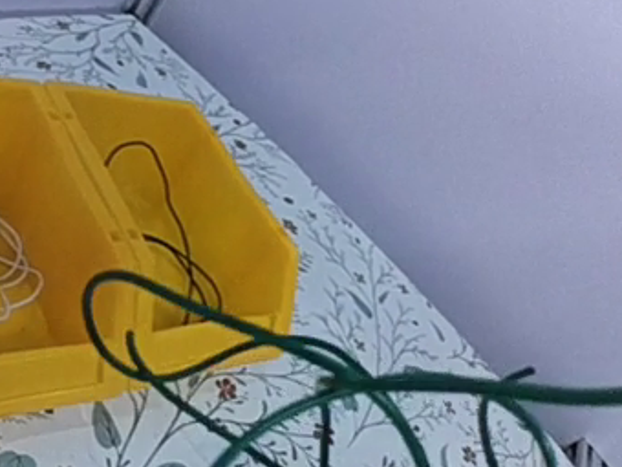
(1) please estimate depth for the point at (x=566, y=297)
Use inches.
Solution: The point at (x=566, y=297) sits about 24.5 inches away.
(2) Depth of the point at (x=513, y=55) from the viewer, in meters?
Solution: Around 0.583 meters.
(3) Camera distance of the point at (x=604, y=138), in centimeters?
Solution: I'd estimate 56.8 centimeters.
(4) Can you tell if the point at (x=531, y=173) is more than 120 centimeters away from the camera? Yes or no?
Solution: no
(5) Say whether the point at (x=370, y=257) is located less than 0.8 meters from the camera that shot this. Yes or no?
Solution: yes
